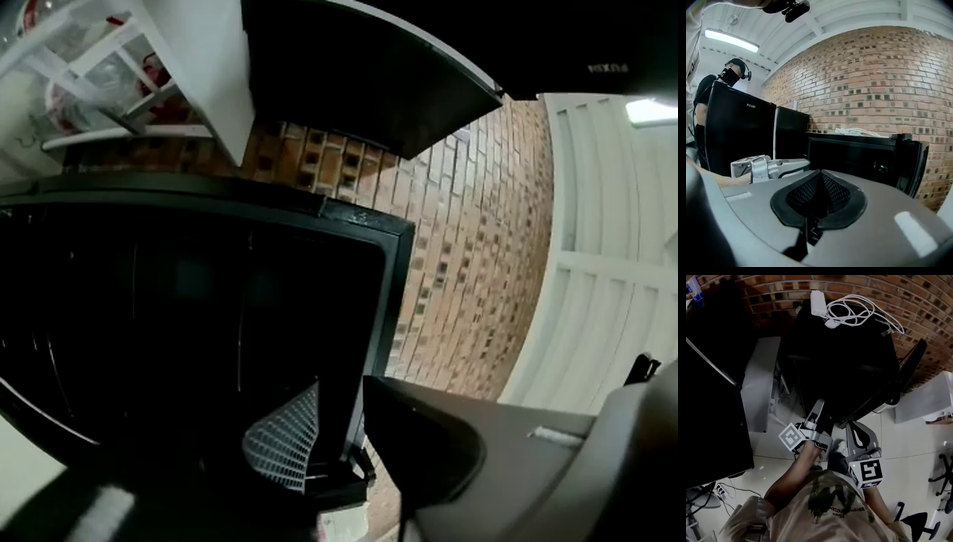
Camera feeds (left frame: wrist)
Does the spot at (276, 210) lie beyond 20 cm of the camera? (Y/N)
N.
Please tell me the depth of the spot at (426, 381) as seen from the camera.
The depth is 76.8 cm.
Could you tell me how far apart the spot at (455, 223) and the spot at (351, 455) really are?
They're about 78.3 cm apart.
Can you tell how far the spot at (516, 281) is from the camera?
I'd estimate 84.5 cm.
